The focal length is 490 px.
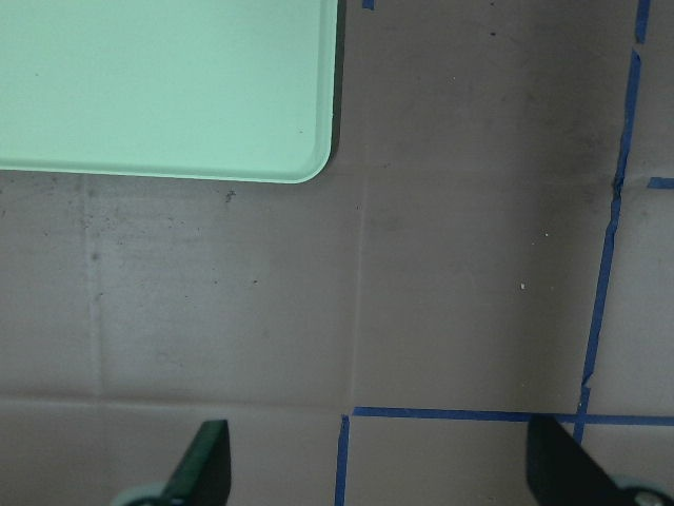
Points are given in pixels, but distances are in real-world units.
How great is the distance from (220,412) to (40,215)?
0.251m

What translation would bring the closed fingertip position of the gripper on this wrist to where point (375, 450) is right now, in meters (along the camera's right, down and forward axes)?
(0.025, 0.142, 0.338)

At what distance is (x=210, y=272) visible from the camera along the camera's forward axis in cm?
45.8

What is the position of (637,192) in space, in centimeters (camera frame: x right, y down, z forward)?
(27.4, -5.7, 44.6)

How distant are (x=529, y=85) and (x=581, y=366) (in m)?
0.273

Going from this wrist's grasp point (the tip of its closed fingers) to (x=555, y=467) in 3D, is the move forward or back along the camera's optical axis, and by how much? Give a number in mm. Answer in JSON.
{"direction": "back", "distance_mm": 34}

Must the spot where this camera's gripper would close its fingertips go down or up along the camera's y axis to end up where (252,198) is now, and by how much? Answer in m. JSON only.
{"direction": "up", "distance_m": 0.109}

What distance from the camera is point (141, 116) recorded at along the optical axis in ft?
1.399

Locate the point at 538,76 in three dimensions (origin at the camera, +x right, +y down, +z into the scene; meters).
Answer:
(0.174, -0.155, 0.424)

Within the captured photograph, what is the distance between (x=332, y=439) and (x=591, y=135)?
1.241 ft

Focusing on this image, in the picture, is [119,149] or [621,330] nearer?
[119,149]

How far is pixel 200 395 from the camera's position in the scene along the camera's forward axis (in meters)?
0.484

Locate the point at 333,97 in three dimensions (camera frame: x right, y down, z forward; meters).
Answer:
(-0.004, -0.136, 0.425)

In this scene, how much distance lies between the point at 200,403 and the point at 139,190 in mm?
215

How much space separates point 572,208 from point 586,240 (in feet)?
0.113

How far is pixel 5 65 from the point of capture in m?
0.416

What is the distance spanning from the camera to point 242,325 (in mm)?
469

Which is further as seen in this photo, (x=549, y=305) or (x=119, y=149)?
(x=549, y=305)

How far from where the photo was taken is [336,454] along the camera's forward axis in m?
0.499

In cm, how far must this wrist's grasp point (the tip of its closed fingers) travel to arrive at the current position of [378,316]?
30.9

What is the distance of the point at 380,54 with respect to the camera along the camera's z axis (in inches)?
16.53

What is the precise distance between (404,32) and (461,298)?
0.244 m

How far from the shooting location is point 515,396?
0.487 metres

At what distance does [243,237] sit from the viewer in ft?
1.481

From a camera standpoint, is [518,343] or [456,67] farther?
[518,343]
